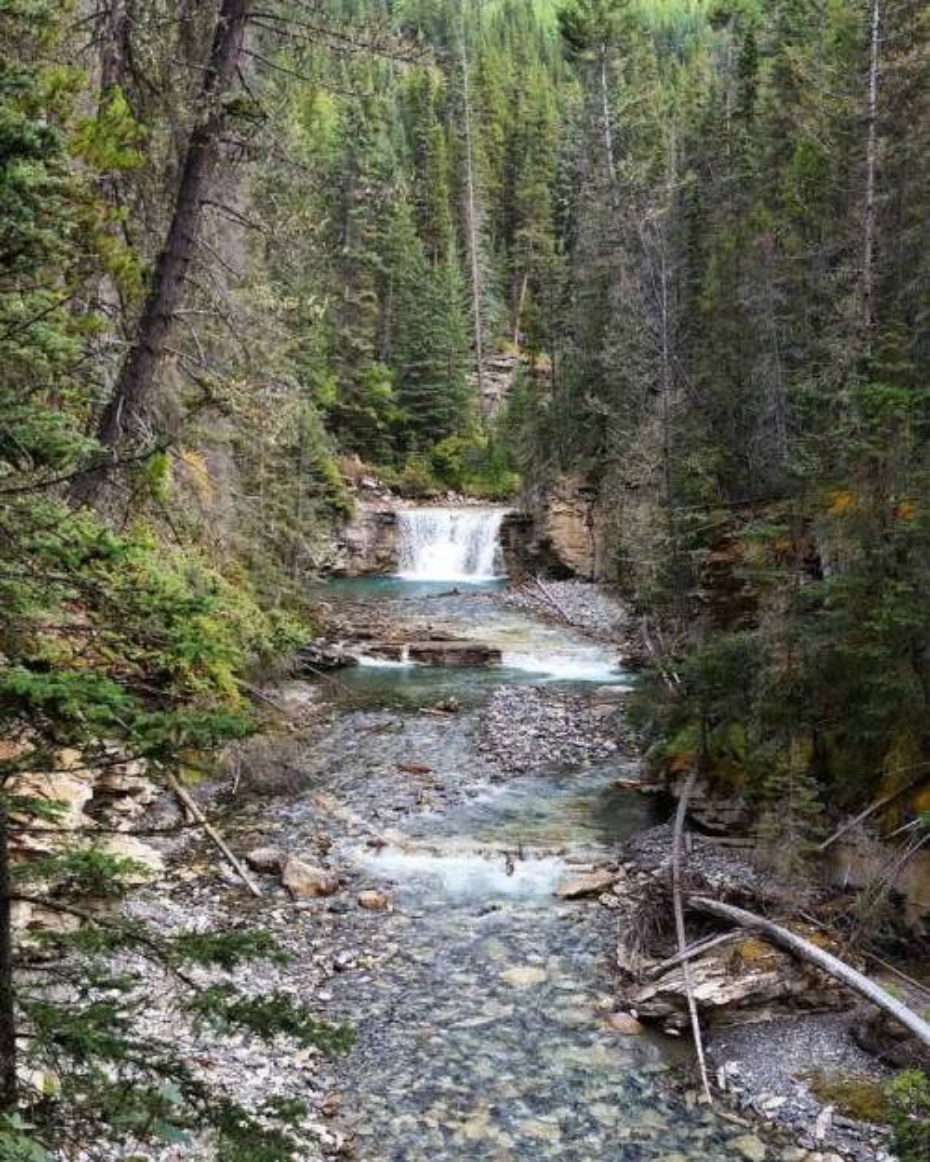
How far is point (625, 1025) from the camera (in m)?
7.607
